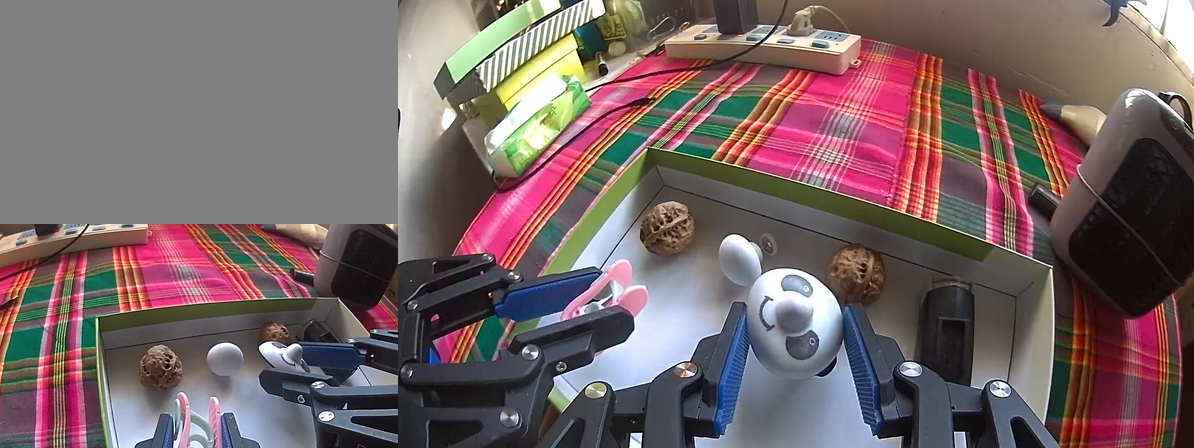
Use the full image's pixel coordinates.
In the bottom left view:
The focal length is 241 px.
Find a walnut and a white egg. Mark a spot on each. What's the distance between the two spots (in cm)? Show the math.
Walnut: at (160, 367), depth: about 14.7 cm
White egg: at (224, 359), depth: about 16.7 cm
Difference across the image: about 4.2 cm
Depth difference = 16.7 - 14.7 = 2.0 cm
Distance = sqrt(difference across the image^2 + depth difference^2) = sqrt(4.2^2 + 2.0^2) = 4.7 cm
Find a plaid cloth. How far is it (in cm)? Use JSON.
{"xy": [39, 336], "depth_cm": 18.0}
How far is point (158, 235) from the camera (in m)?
0.34
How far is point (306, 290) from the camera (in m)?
0.29
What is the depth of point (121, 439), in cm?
13.7
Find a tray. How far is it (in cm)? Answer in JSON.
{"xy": [218, 314], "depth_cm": 19.0}
